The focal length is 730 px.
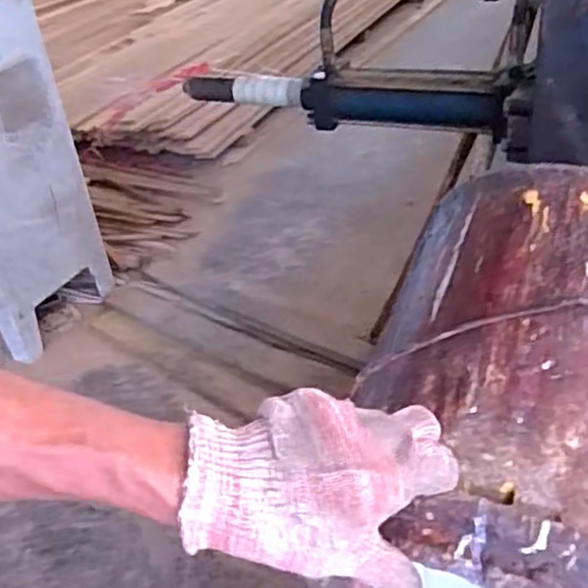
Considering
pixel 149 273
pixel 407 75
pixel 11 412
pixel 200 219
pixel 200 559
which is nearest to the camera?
pixel 11 412

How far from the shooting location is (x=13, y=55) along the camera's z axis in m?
1.929

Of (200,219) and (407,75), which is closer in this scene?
(407,75)

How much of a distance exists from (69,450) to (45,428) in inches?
0.70

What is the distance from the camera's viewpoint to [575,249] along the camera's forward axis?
0.523m

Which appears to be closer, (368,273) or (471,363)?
(471,363)

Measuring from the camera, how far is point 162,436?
402 millimetres

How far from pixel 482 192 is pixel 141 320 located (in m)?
1.868

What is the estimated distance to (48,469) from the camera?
0.376 m

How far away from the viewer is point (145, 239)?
2749 millimetres

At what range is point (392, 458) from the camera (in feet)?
1.285

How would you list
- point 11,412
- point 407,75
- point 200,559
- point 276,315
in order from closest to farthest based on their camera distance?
point 11,412 < point 407,75 < point 200,559 < point 276,315

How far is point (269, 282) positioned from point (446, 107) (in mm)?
1369

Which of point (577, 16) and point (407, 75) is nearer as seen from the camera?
point (577, 16)

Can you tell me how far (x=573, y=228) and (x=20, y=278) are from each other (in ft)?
6.360

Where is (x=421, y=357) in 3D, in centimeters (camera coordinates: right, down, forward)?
(8.9, 4.5, 51.3)

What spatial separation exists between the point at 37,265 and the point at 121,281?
0.346m

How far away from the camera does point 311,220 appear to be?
2.753m

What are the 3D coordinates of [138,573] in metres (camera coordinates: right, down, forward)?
(-0.325, 0.584, 1.496)

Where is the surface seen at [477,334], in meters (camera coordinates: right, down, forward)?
(0.124, 0.028, 0.500)

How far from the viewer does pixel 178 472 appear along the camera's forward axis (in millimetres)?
386

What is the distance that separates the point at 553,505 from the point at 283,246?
2209 millimetres

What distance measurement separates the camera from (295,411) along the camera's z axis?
1.355 feet
